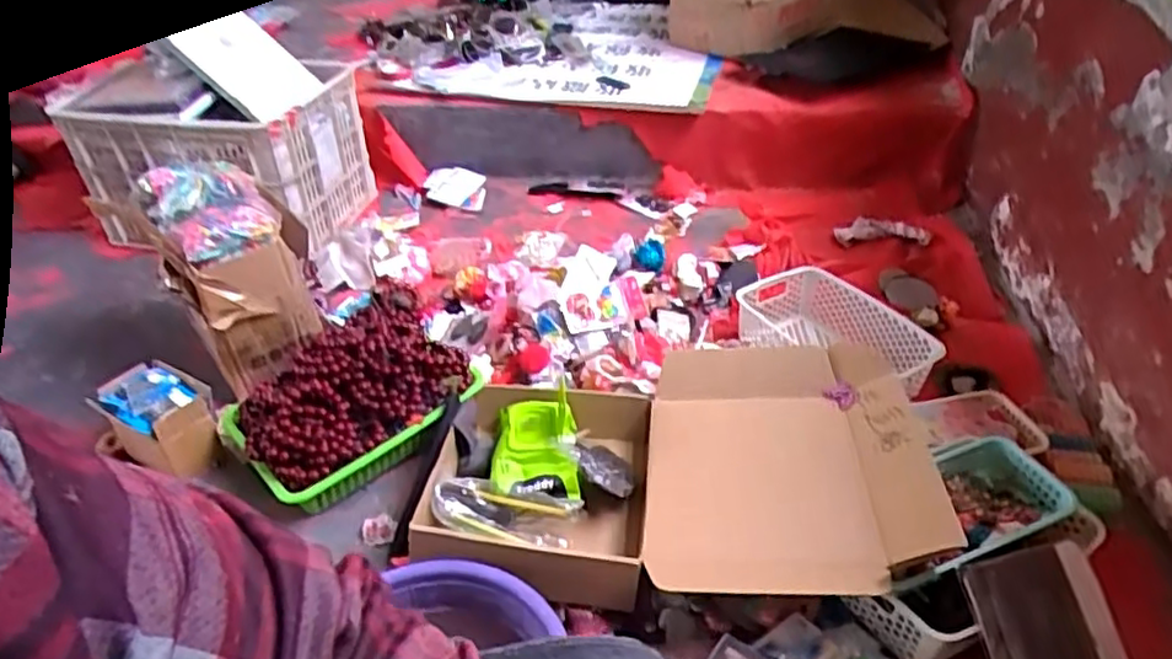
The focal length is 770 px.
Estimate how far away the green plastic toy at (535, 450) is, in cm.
104.4
